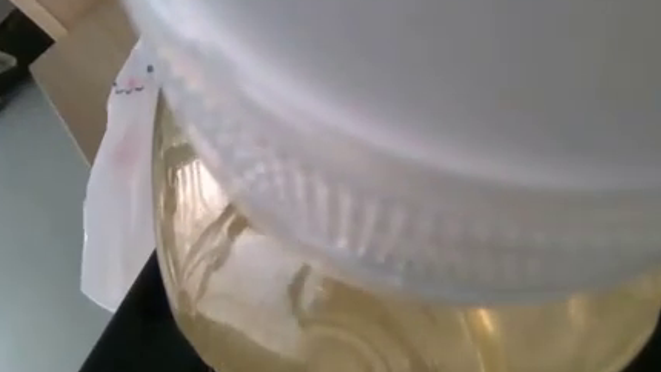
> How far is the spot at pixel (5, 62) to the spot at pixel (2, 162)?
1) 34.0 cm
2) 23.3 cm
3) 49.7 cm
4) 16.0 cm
1
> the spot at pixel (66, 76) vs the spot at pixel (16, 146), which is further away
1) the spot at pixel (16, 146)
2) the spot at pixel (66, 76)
1
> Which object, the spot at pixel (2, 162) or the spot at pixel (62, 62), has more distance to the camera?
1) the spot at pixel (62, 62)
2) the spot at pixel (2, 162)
2
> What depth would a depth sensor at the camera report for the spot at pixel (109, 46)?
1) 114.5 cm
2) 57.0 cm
2
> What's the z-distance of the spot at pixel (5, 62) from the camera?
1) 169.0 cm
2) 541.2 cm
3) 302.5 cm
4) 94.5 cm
1
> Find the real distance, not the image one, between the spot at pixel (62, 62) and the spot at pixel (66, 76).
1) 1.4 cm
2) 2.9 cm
2
